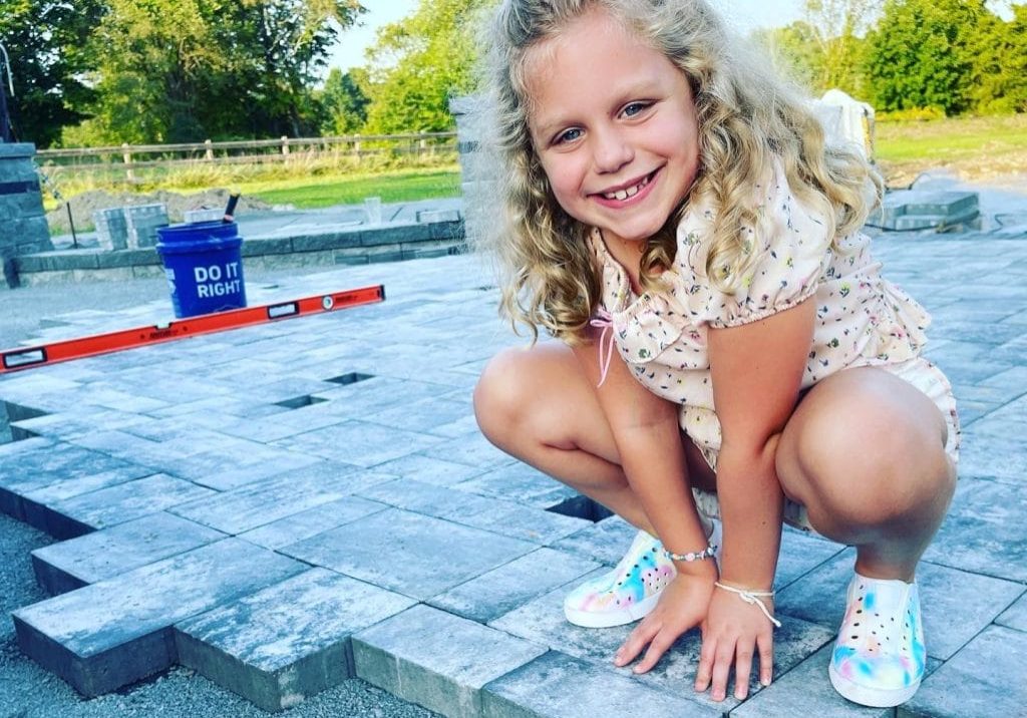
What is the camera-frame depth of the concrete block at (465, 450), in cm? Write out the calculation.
Edge pixels: (438, 445), (515, 461)
Actual size across the view ≈ 23.8 cm
Size in pixels = √((515 − 438)² + (461 − 445)²) = 79 px
Focal length ≈ 1050 px
Distance from the camera = focal length × actual size ÷ size in pixels = 1050 × 23.8 ÷ 79 = 316.3 cm
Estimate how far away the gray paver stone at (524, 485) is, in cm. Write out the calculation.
Edge pixels: (455, 486), (578, 495)
Actual size across the view ≈ 33.4 cm
Size in pixels = √((578 − 455)² + (495 − 486)²) = 123 px
Distance from the camera = focal length × actual size ÷ size in pixels = 1050 × 33.4 ÷ 123 = 285.1 cm
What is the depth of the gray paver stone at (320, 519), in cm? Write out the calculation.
Edge pixels: (237, 537), (386, 505)
Actual size across the view ≈ 38.8 cm
Size in pixels = √((386 − 237)² + (537 − 505)²) = 152 px
Distance from the camera = focal length × actual size ÷ size in pixels = 1050 × 38.8 ÷ 152 = 268.0 cm
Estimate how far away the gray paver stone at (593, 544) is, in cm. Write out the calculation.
Edge pixels: (550, 545), (635, 531)
Actual size across the view ≈ 19.3 cm
Size in pixels = √((635 − 550)² + (545 − 531)²) = 86 px
Distance from the camera = focal length × actual size ÷ size in pixels = 1050 × 19.3 ÷ 86 = 235.6 cm
